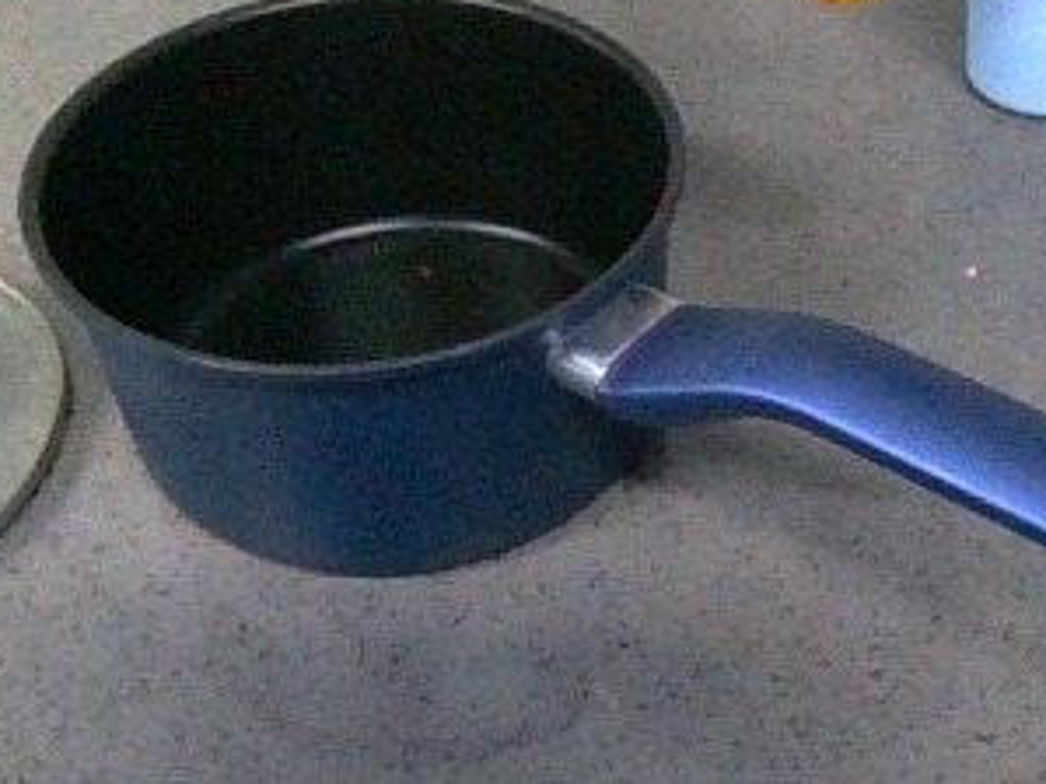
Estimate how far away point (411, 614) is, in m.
0.38
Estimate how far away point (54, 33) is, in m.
0.56
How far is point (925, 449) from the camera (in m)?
0.29
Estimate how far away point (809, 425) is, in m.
0.30
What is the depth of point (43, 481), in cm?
40.5
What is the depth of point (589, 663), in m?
0.37
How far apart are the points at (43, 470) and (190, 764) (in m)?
0.12
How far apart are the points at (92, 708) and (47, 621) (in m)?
0.04
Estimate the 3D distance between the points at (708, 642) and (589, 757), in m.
0.05
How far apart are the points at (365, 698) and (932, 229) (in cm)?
26.3
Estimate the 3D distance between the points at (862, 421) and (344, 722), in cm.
16.1
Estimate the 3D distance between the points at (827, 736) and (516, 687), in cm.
8.3
